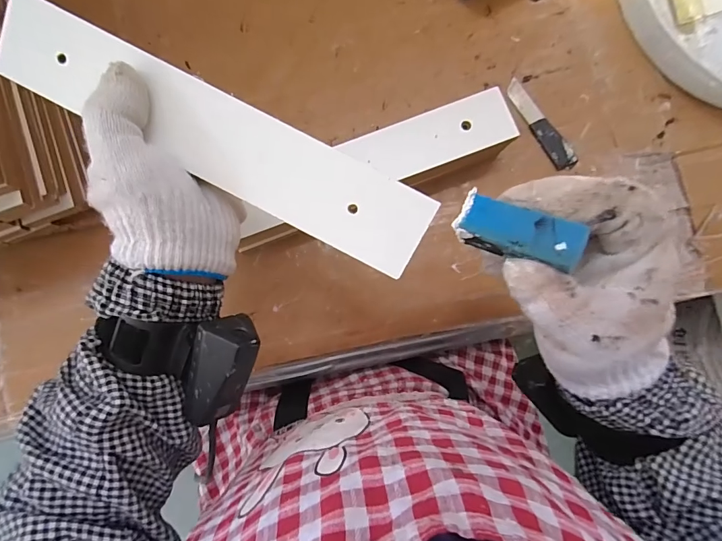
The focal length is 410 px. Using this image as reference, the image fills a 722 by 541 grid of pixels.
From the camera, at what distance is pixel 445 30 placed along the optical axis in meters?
0.44

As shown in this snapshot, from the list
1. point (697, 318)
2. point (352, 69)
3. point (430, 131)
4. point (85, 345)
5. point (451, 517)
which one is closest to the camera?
point (451, 517)

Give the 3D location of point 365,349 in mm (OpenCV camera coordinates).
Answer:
(4, 79, 416)

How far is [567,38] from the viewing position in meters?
0.45

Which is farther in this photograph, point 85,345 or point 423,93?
point 423,93

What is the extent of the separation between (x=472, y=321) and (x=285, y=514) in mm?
282

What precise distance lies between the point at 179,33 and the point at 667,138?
51.3 centimetres

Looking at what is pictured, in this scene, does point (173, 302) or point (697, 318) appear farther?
point (697, 318)

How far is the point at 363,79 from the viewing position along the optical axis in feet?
1.42

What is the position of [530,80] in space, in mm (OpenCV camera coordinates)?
(172, -194, 442)

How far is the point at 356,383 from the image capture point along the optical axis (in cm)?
43.9

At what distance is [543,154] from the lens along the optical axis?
429 mm

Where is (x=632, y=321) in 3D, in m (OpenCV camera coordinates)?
(0.136, 0.026, 0.221)

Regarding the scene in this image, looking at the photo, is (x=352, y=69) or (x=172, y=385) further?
(x=352, y=69)

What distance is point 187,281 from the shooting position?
23.8 centimetres

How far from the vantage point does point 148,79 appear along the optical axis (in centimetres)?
22.6

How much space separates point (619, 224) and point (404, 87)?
0.29 meters

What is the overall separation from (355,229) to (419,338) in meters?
0.21

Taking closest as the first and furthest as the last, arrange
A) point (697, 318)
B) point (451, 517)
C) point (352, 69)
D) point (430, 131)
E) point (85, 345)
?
point (451, 517)
point (85, 345)
point (430, 131)
point (352, 69)
point (697, 318)

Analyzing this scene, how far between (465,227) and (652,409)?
15.6cm

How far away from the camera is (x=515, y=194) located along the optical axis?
0.759 feet

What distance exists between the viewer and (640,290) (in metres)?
0.22

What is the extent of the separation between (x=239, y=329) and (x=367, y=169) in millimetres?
116
